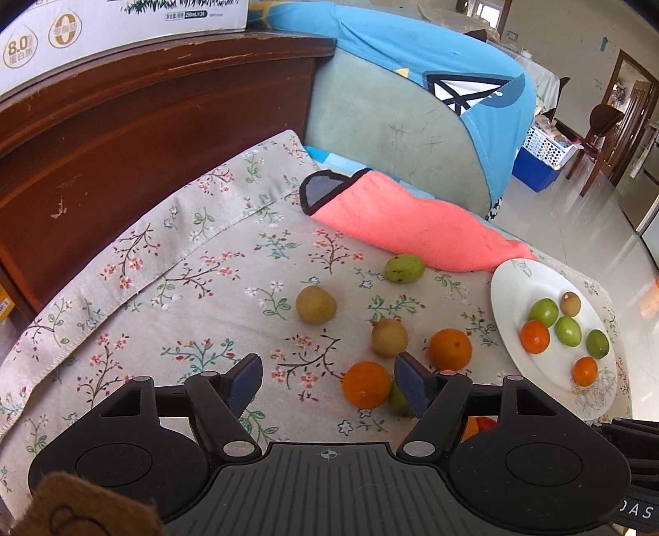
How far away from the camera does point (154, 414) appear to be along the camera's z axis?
0.070 metres

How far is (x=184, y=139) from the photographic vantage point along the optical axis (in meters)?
0.244

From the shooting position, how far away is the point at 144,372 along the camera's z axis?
0.179 meters

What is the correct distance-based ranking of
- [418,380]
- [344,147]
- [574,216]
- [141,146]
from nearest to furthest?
[418,380], [141,146], [344,147], [574,216]

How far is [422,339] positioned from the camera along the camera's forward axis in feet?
0.783

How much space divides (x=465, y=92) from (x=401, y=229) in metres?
0.219

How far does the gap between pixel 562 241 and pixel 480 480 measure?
149.9cm

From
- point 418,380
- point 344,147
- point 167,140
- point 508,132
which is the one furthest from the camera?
point 344,147

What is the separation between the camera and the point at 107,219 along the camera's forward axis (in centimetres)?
20.7

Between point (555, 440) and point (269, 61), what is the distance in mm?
388

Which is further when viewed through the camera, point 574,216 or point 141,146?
point 574,216

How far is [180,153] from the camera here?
24.8cm

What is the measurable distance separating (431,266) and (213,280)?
0.206 metres

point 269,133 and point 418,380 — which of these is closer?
point 418,380

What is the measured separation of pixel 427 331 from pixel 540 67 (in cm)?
249.2

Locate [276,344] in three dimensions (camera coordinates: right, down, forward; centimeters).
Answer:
(-3.8, 4.1, 21.4)

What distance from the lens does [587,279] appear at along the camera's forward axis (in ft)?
1.188

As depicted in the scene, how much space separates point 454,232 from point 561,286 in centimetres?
17.0

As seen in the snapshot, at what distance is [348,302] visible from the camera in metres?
0.251

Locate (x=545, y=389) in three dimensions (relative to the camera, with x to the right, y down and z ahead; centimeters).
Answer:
(18.4, 8.9, 20.7)

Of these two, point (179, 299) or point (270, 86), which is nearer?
point (179, 299)

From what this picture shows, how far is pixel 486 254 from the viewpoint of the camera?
31.0 centimetres

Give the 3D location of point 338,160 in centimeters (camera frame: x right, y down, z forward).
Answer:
(1.2, -18.5, 42.9)
